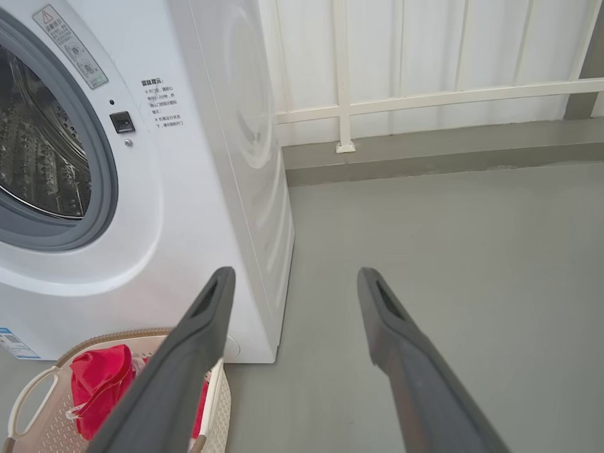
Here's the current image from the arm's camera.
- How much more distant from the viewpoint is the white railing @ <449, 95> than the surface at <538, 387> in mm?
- 637 mm
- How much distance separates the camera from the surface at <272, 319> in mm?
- 566 mm
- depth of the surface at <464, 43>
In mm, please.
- 1060 mm
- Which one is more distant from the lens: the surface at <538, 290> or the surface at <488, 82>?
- the surface at <488, 82>
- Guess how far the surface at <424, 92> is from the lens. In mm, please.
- 1177 mm
